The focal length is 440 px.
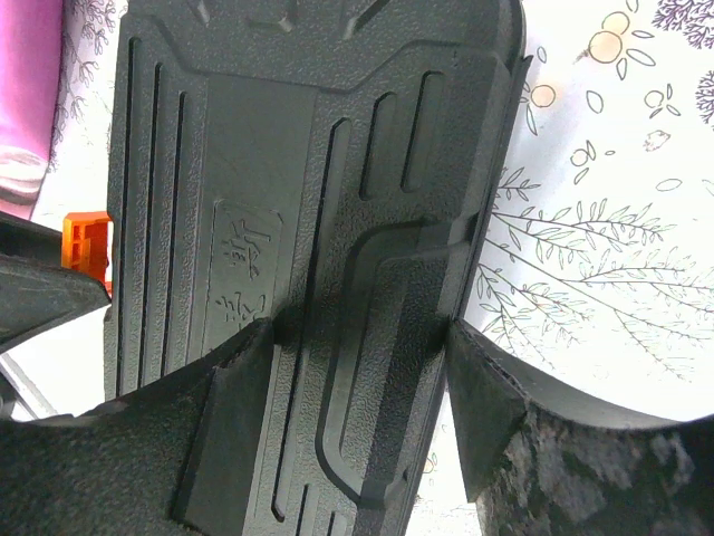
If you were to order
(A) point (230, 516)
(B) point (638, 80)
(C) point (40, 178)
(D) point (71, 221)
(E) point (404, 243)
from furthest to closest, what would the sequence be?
(C) point (40, 178) → (D) point (71, 221) → (B) point (638, 80) → (E) point (404, 243) → (A) point (230, 516)

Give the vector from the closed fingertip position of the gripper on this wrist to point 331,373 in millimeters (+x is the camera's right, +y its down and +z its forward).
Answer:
(-8, 13, -13)

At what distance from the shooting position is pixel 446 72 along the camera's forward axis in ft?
0.348

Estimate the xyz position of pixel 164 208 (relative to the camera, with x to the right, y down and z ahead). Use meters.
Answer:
(-0.070, -0.023, 0.154)

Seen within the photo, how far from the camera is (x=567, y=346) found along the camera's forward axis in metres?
0.172

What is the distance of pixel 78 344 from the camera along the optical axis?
304 mm

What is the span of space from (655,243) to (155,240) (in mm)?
180

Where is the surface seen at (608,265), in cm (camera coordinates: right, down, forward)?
(9.2, -0.3, 16.1)

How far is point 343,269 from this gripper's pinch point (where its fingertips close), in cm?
3.0

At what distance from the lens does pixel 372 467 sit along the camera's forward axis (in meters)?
0.138

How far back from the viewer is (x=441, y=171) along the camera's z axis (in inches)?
4.39

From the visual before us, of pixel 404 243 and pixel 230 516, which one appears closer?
pixel 230 516

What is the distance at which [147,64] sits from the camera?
0.146m

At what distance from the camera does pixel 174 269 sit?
15.8 centimetres

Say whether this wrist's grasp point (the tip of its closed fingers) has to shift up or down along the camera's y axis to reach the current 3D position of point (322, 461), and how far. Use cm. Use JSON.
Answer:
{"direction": "down", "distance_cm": 4.4}

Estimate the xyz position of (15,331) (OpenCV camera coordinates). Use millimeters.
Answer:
(-130, 22, 163)

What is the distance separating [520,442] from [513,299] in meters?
0.111

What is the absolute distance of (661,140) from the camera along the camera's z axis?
0.147m

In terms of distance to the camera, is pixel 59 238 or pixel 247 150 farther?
pixel 59 238

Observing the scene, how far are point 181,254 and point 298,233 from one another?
0.051m

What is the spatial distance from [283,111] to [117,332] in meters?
0.116

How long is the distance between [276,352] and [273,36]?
97mm

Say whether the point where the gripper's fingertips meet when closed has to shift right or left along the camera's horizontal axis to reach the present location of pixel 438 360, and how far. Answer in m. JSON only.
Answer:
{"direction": "right", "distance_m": 0.025}

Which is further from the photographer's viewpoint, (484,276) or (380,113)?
(484,276)

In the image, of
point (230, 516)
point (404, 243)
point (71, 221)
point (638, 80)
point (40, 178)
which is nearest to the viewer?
point (230, 516)

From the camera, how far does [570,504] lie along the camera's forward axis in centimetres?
6.1
